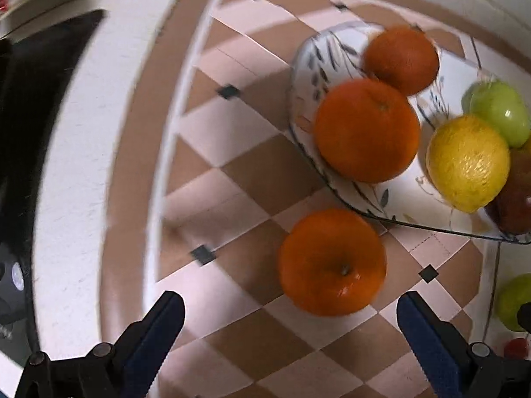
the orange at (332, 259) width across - 0.06 m.
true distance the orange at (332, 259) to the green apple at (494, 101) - 0.17 m.
